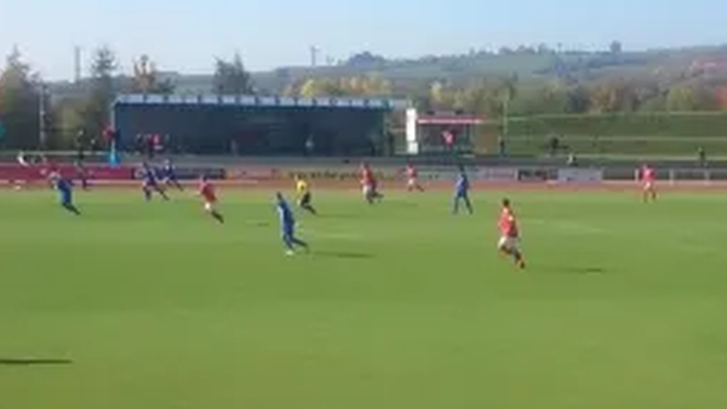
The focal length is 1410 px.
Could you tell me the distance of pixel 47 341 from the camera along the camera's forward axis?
21337 mm

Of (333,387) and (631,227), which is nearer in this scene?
(333,387)

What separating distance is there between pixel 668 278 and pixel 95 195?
1400 inches

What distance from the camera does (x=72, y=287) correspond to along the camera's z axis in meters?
27.8

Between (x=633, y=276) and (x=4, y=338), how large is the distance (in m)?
13.7

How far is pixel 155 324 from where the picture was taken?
904 inches

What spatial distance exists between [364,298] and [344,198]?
107 feet

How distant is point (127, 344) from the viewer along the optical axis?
68.9 feet

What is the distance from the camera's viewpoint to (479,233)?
134 ft

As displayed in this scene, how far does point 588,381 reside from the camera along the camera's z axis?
59.1ft

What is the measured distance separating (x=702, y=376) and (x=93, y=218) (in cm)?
3073

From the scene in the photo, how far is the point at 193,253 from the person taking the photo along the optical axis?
34898mm

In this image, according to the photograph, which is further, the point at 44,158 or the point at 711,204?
the point at 44,158

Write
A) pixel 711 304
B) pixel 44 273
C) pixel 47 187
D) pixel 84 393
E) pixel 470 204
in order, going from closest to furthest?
1. pixel 84 393
2. pixel 711 304
3. pixel 44 273
4. pixel 470 204
5. pixel 47 187

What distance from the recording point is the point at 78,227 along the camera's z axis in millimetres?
42491

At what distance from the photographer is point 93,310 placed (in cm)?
2469

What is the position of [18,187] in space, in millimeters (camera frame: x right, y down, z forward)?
(-15523, -742, 66381)

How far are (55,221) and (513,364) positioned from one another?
27965 mm

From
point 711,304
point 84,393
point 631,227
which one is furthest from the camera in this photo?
point 631,227

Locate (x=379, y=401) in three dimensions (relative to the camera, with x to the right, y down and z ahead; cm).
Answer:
(19, 236, 1692)

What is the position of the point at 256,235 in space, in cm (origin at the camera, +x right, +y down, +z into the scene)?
(-294, 88, 3982)

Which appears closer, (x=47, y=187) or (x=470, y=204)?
(x=470, y=204)

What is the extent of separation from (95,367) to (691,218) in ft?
106
